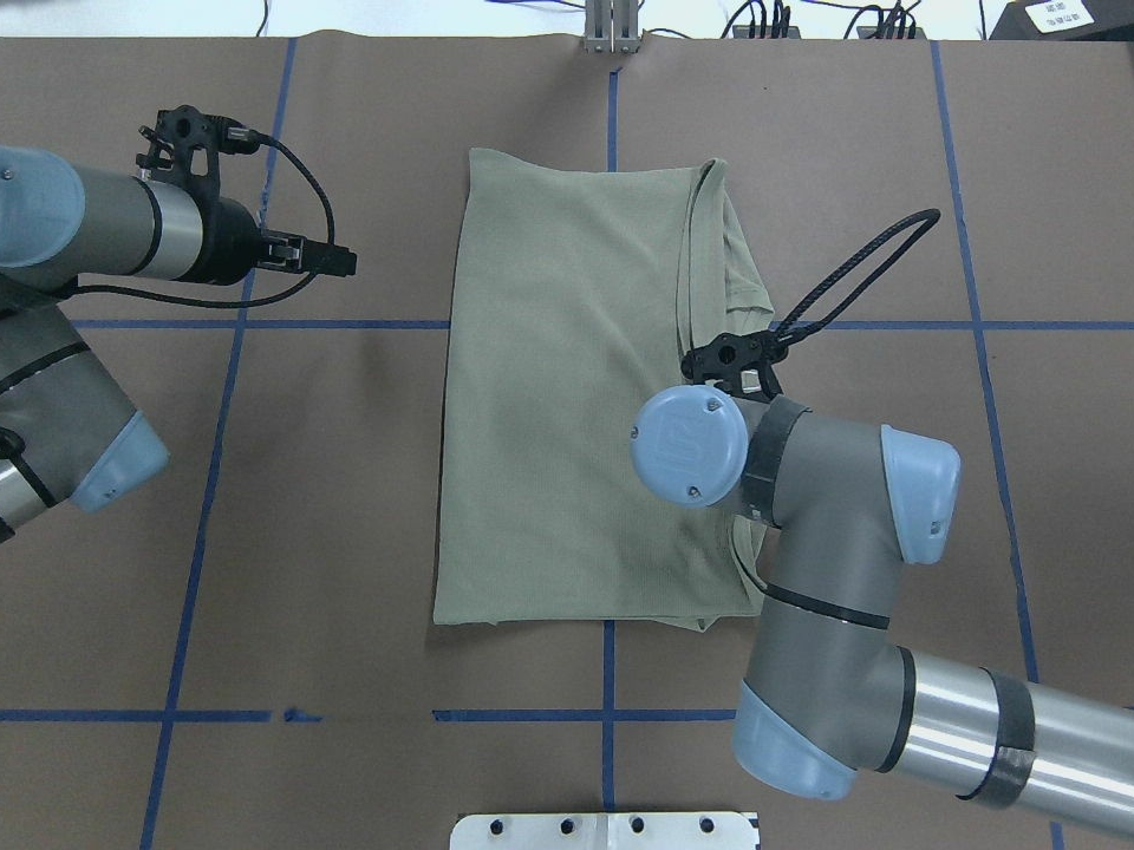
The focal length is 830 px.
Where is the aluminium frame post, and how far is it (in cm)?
(611, 26), 99.1 cm
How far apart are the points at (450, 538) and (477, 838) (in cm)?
26.2
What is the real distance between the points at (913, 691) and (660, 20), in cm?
103.6
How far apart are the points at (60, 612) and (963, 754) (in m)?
0.798
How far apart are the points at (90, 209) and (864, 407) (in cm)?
69.4
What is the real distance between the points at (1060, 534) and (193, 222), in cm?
82.7
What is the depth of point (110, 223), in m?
0.567
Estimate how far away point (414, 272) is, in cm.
92.4
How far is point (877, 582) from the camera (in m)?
0.479
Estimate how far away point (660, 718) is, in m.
0.759
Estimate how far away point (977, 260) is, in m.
0.934
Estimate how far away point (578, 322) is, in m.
0.887
